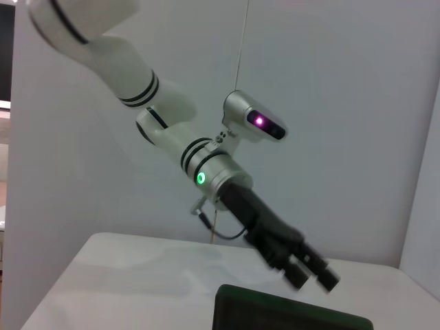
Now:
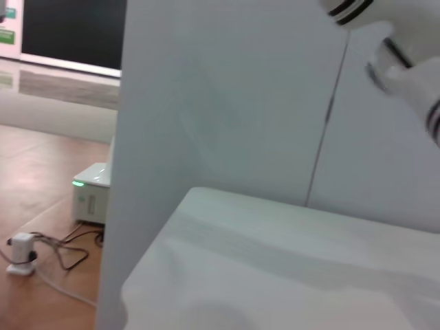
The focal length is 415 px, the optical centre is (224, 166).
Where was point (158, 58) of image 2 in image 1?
[50, 103]
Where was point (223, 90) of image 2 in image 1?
[121, 133]
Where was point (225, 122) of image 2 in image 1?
[125, 165]
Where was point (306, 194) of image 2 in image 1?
[211, 231]
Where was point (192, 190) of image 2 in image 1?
[93, 236]
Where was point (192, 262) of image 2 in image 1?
[83, 320]
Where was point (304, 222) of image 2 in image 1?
[208, 260]
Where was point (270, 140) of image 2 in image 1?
[172, 180]
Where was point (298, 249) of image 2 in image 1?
[198, 291]
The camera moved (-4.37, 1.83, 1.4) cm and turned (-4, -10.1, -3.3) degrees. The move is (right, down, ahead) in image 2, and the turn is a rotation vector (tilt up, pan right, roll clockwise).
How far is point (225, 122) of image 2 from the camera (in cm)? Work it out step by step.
In image 1: (125, 165)
Lens distortion: small
With the camera's turn undone = (125, 165) rotated by (4, 10.1, 3.3) degrees = (201, 133)
Shift in x = 201 - 225 = -24 px
Pixels from centre = 201 - 224 = -23 px
Depth = (focal length × move right - pixels from centre × move ahead) / shift = (415 × (-4.37) - (-23) × 1.4) / (-24) = (-1813.55 - (-32.2)) / (-24) = -1781.35 / (-24) = 74.2 cm
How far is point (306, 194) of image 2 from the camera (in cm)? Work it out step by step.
In image 1: (211, 231)
Lens distortion: small
With the camera's turn undone = (211, 231) rotated by (4, 10.1, 3.3) degrees = (281, 203)
Shift in x = 281 - 306 = -25 px
Pixels from centre = 281 - 224 = 57 px
Depth = (focal length × move right - pixels from centre × move ahead) / shift = (415 × (-4.37) - 57 × 1.4) / (-25) = (-1813.55 - 79.8) / (-25) = -1893.35 / (-25) = 75.7 cm
